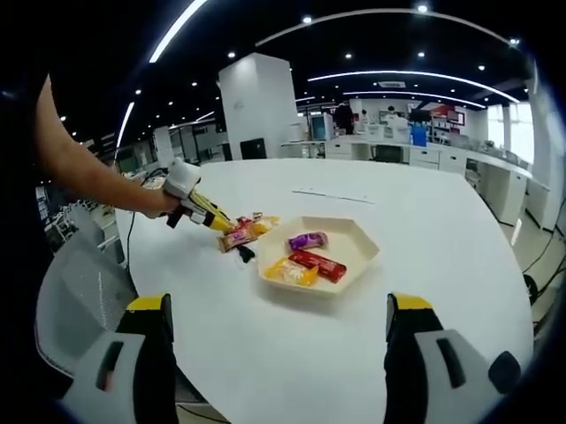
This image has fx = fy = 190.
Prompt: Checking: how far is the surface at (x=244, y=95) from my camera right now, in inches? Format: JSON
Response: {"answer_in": 109.8}

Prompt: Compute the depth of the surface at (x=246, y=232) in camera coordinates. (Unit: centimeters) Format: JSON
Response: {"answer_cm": 41.7}

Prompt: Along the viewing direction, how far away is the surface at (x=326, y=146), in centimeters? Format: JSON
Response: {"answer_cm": 237.0}

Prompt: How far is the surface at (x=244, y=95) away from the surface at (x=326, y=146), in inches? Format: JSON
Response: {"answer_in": 70.1}

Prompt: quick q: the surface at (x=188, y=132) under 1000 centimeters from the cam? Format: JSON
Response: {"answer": true}

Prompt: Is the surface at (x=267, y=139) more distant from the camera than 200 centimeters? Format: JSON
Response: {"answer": true}

